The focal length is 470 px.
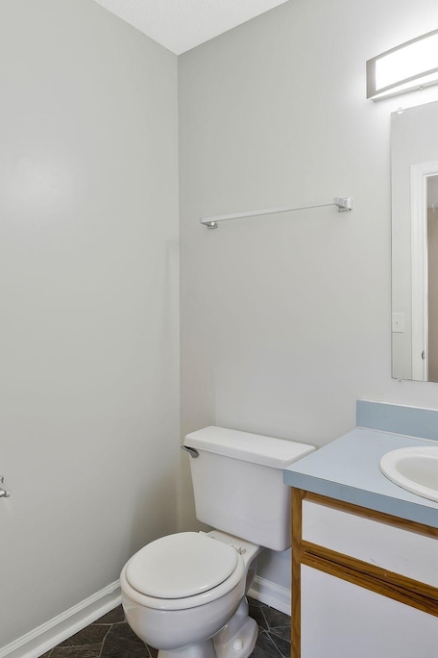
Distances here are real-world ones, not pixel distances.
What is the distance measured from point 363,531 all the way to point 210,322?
50.0 inches

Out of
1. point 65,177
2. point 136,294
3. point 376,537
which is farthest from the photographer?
point 136,294

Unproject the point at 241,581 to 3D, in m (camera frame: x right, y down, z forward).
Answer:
(0.08, 0.89, 1.65)

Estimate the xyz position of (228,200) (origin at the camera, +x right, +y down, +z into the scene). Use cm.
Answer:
(4, -60, 224)

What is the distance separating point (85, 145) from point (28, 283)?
0.64 metres

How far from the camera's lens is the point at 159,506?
2.34m

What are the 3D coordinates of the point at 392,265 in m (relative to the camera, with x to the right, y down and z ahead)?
(0.63, -0.23, 1.76)

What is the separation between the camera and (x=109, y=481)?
207 cm

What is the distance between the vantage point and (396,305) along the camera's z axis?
1.76 m

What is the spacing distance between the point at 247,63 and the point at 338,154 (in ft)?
2.17

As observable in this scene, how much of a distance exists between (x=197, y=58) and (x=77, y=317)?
1.42 meters

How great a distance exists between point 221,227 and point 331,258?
0.59 m

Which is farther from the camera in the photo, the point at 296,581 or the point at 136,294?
the point at 136,294

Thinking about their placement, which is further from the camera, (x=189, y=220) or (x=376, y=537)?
(x=189, y=220)

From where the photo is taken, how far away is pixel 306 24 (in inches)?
77.7

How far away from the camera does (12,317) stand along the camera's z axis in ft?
5.57

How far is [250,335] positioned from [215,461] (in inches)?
22.9

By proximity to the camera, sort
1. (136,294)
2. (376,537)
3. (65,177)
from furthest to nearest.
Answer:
(136,294) → (65,177) → (376,537)

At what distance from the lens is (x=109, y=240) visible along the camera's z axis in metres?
2.08

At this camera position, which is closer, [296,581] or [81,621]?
[296,581]

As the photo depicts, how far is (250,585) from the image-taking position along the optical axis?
1900 millimetres

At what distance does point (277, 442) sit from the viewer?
6.47ft

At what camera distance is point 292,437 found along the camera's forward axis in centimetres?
204
